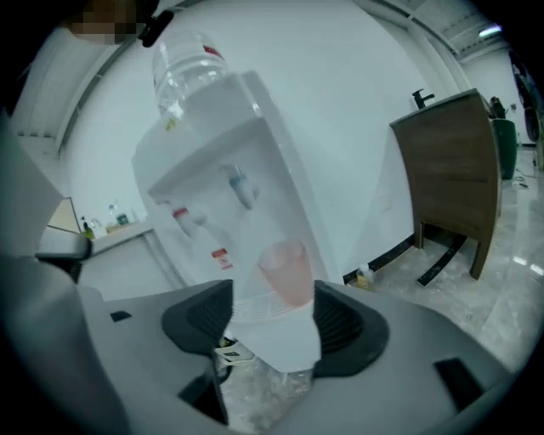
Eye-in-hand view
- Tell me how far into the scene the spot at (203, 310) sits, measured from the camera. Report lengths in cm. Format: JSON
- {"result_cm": 5}
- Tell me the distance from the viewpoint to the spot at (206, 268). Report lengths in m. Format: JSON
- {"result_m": 0.24}
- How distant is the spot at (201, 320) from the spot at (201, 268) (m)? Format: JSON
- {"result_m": 0.22}
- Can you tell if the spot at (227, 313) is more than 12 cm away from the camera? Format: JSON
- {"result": false}
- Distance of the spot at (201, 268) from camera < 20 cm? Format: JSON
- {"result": false}
